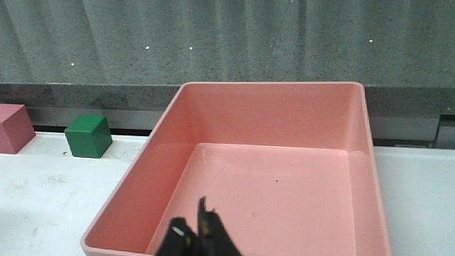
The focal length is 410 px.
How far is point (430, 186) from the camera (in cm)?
49.4
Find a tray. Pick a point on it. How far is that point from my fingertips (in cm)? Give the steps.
Where the fingertips would meet: at (198, 247), depth ≈ 11.7 cm
Tray: at (257, 196), depth ≈ 51.1 cm
Forward = object depth - fingertip depth = 51.1 - 11.7 = 39.4 cm
Right of the fingertips ≈ 8.4 cm
Down from the fingertips ≈ 4.4 cm
Distance = sqrt(forward^2 + right^2 + down^2) = sqrt(39.4^2 + 8.4^2 + 4.4^2) = 40.5 cm
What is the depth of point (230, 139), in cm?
60.8
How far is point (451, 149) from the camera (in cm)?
55.5
